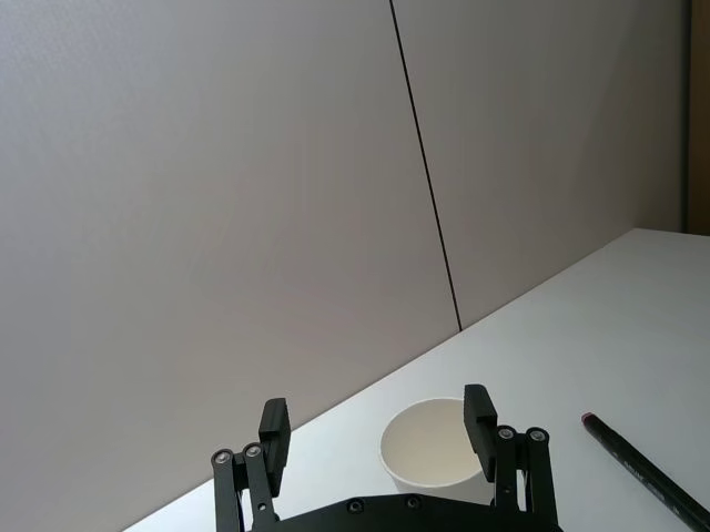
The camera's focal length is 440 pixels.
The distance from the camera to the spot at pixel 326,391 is 0.54 metres.
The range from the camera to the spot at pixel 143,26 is 0.37 metres.
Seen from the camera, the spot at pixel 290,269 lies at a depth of 0.49 metres.
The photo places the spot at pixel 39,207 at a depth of 0.37 metres.
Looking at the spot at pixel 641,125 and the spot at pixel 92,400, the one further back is the spot at pixel 641,125.
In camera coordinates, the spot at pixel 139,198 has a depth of 0.40 metres.
